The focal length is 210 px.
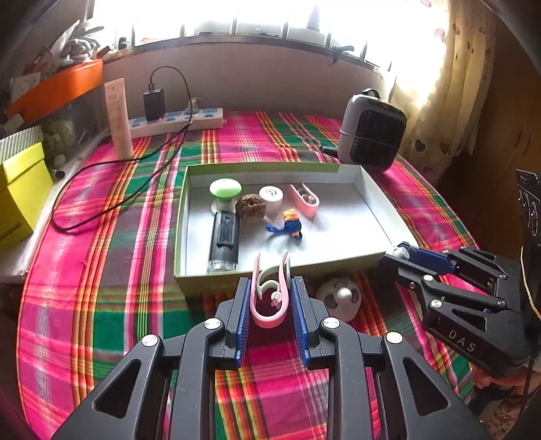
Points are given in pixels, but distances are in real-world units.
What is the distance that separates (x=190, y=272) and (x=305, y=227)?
129 millimetres

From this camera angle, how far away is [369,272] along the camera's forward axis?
200 mm

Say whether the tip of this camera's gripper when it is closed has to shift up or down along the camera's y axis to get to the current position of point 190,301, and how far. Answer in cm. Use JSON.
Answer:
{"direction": "down", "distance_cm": 2.5}

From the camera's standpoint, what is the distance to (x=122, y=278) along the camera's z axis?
0.523 ft

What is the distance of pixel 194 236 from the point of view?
202mm

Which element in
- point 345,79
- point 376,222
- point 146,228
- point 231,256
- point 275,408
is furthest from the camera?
point 345,79

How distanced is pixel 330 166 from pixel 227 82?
410 mm

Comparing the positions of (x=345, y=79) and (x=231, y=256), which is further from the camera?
(x=345, y=79)

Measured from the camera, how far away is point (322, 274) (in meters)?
0.176

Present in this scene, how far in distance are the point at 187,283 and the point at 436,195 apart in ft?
1.615

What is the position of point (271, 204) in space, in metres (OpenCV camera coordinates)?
(0.001, -0.028, 0.226)

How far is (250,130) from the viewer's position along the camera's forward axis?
395mm

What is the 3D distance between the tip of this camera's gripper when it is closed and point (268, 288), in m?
0.008

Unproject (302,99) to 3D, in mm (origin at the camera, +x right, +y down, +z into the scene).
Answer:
(95, -389, 532)

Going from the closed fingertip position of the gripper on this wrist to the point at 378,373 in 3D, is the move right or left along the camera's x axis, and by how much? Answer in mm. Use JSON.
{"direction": "right", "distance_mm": 40}

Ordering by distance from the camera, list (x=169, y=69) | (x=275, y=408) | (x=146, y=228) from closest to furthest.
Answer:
(x=275, y=408) → (x=146, y=228) → (x=169, y=69)

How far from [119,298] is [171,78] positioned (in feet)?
1.759

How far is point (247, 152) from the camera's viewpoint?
1.061 feet

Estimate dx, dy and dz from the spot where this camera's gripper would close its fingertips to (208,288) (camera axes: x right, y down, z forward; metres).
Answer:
(-0.049, 0.012, 0.024)

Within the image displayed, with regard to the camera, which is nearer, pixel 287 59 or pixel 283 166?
pixel 283 166

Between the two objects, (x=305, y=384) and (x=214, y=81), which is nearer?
(x=305, y=384)

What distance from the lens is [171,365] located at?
5.9 cm

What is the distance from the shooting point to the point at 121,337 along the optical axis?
125 mm

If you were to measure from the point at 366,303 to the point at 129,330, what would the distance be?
0.711 feet

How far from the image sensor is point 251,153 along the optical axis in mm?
324

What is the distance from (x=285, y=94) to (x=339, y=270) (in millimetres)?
542

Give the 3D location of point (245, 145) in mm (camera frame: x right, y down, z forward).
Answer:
(-44, -149, 345)
